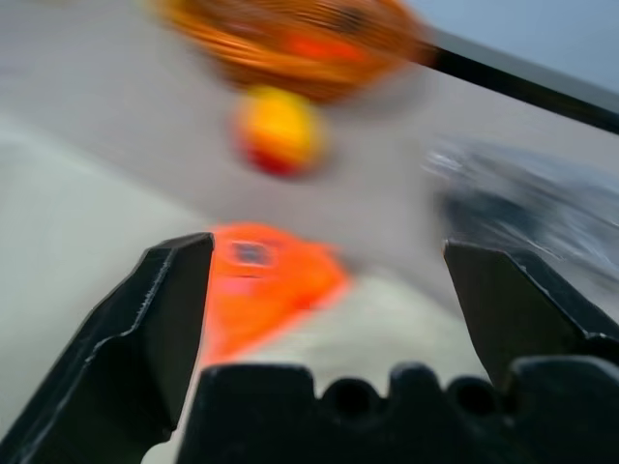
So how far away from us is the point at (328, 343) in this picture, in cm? About 21 centimeters from the camera.
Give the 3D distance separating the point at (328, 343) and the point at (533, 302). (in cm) The distance is about 15 centimeters.
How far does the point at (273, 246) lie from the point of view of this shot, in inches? About 9 inches.
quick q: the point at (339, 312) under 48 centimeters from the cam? yep
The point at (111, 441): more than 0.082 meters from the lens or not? nope
